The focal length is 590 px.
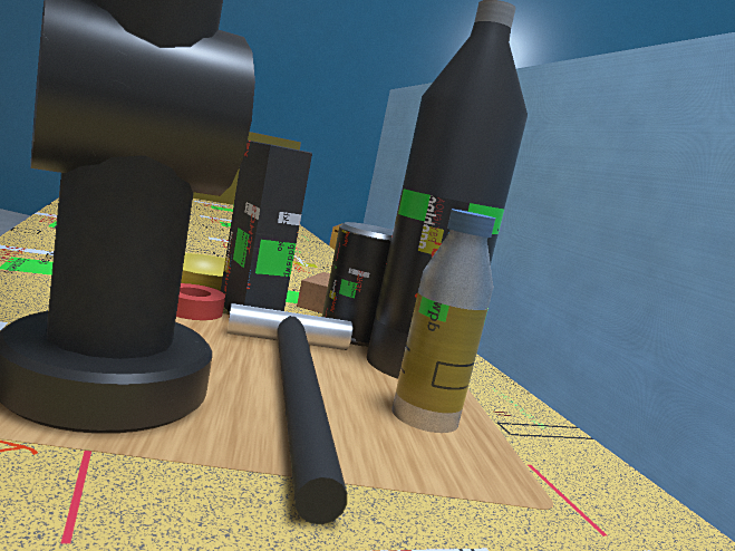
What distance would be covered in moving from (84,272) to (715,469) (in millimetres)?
633

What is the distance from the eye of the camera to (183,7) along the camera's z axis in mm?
299

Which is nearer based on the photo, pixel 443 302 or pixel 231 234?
pixel 443 302

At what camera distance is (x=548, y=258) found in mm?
922

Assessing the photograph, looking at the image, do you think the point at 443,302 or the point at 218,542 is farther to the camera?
the point at 443,302

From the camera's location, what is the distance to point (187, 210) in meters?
0.35

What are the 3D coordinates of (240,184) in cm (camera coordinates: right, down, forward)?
(-12.8, -9.1, 58.7)

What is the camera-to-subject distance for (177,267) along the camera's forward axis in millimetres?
347

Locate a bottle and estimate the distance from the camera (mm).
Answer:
(446, 327), 393 mm

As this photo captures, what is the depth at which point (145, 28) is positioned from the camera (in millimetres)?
293

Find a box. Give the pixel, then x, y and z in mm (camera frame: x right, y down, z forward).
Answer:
(264, 225), at (-94, -45, 535)

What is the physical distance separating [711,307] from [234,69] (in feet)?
1.89

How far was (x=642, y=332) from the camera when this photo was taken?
73.4 cm

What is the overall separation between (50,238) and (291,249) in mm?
395

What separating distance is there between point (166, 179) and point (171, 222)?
2.5 cm

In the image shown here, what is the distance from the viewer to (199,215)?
123.8 cm

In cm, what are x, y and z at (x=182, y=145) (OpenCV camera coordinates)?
(-9.9, -6.9, 31.1)

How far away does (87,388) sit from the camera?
0.30 meters

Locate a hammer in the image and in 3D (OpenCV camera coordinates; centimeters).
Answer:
(303,403), at (-3.8, 7.6, 34.8)

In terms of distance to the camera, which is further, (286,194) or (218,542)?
(286,194)
